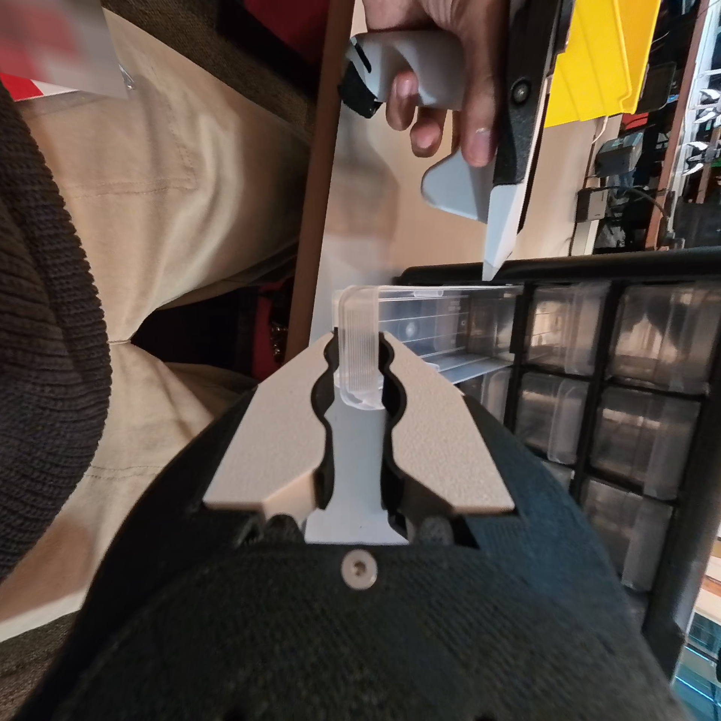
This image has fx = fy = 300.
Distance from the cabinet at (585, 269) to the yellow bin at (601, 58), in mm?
roughly 289 mm
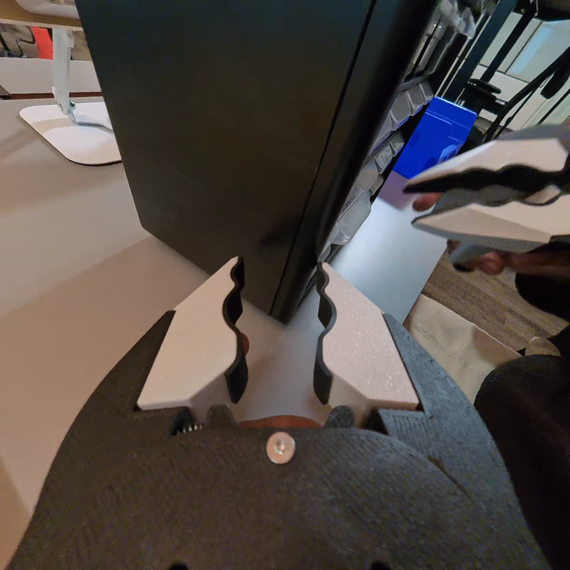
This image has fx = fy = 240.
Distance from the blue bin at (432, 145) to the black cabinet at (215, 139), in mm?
roughly 443 mm
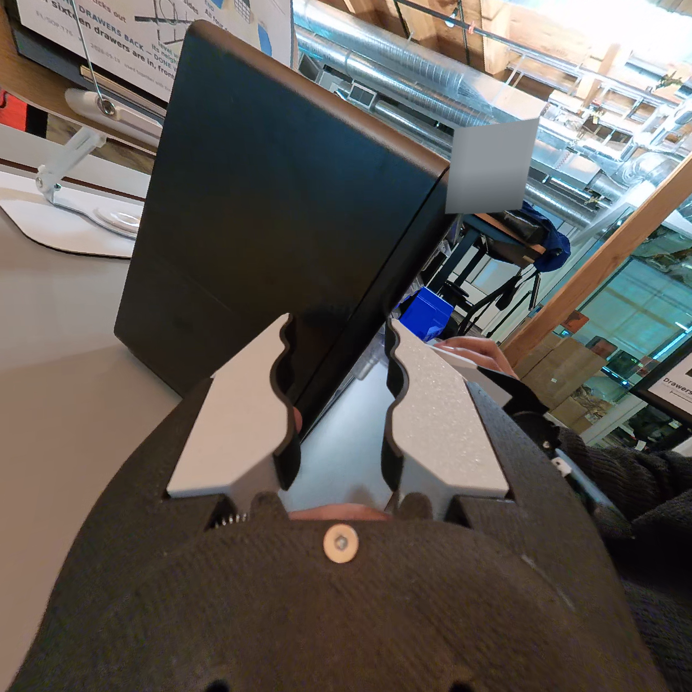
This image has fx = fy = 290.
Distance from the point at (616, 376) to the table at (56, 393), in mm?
roughly 5896 mm
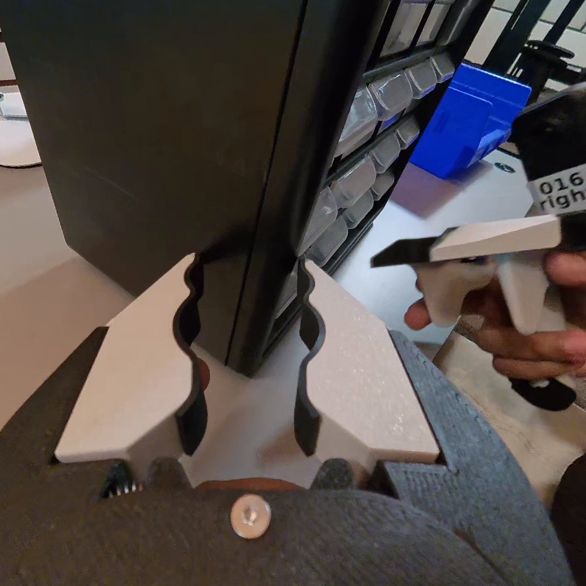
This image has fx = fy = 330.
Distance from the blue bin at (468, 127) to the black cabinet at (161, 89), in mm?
roughly 442 mm
